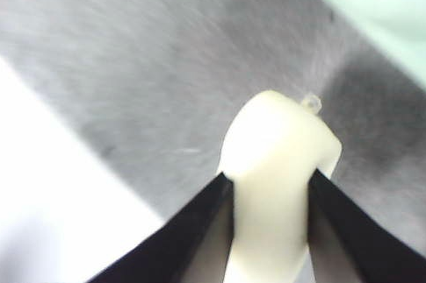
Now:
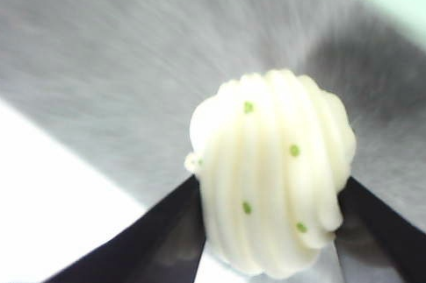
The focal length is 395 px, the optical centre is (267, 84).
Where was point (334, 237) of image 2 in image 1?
on the gripper
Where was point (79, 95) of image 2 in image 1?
hidden
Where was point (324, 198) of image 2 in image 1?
moved
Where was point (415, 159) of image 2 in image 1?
out of view
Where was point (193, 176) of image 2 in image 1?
on the gripper
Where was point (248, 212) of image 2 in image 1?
out of view
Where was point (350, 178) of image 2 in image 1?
on the gripper
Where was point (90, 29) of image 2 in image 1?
hidden
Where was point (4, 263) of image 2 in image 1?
out of view
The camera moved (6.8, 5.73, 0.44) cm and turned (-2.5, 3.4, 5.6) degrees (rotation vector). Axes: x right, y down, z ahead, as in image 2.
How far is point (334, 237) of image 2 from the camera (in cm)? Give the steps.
Same point in image 1: it moves with the camera, so can't triangulate
Depth by eye ≈ 10.6 cm
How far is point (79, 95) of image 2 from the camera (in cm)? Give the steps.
Same point in image 1: hidden, so can't triangulate
Depth by eye ≈ 20.5 cm
